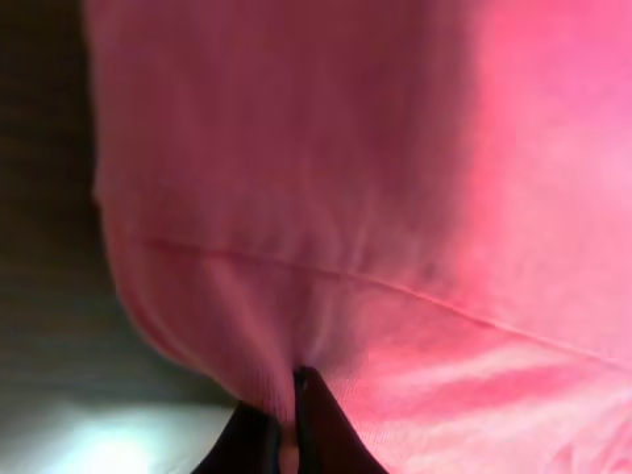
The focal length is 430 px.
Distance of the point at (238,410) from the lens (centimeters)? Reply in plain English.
Measured from the camera, the point at (238,410) is 7.0 cm away.
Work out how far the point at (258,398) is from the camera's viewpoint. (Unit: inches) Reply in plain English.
From where the picture was taken, the point at (258,398) is about 3.0 in away.
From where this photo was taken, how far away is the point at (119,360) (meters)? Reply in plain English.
The z-distance from the camera to the point at (119,360) is 0.077 m.
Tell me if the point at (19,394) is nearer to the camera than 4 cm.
no
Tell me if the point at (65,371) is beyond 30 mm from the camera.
yes
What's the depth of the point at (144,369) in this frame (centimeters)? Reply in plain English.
Relative to the camera, the point at (144,369) sits at a depth of 8.0 cm.
